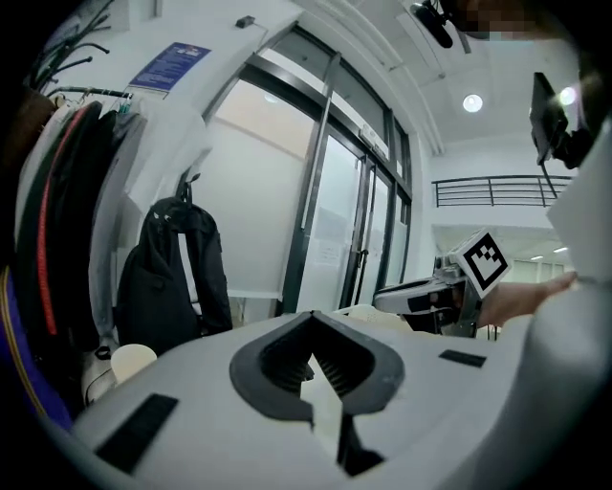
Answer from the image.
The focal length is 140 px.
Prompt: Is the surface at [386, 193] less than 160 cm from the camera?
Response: no

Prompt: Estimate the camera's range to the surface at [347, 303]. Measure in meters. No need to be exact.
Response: 1.61 m

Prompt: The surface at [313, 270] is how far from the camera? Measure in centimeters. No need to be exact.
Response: 133 cm

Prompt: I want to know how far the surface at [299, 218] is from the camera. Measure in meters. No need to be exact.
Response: 1.16 m

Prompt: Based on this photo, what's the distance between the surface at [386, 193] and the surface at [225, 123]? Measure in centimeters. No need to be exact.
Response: 231 cm

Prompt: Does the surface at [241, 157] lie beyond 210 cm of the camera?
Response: no

